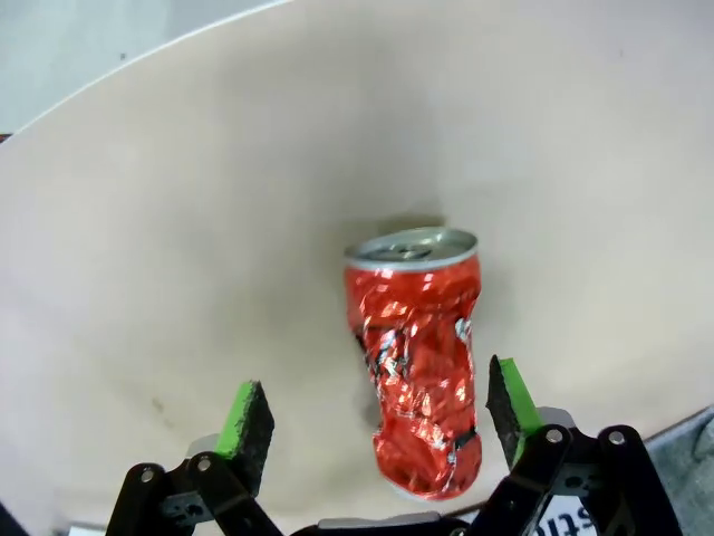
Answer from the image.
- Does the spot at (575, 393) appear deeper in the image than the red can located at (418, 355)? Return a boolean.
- true
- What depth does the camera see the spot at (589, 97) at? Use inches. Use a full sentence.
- The estimated depth of the spot at (589, 97) from the camera is 6.1 inches.
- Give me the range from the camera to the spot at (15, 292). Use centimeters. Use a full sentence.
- In camera coordinates, the spot at (15, 292) has a depth of 18.7 centimeters.
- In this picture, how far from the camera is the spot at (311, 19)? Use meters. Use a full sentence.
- The depth of the spot at (311, 19) is 0.147 meters.
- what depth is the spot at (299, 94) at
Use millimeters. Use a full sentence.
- The spot at (299, 94) sits 158 millimeters from the camera.
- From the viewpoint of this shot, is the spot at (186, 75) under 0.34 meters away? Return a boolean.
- true
